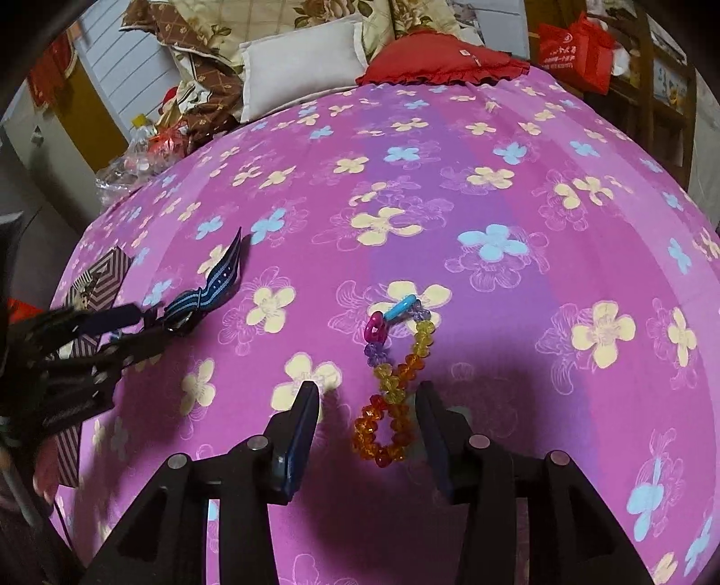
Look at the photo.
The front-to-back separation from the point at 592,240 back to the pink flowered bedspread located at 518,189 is 1.6 inches.
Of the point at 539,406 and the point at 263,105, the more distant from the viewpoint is the point at 263,105.
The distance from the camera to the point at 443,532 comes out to 3.6 inches.
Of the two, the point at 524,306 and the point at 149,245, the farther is the point at 149,245.
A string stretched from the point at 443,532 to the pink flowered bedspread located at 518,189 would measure 9.4 inches.
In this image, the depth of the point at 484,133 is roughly 9.5 inches.
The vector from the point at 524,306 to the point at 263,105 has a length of 34.6 inches.
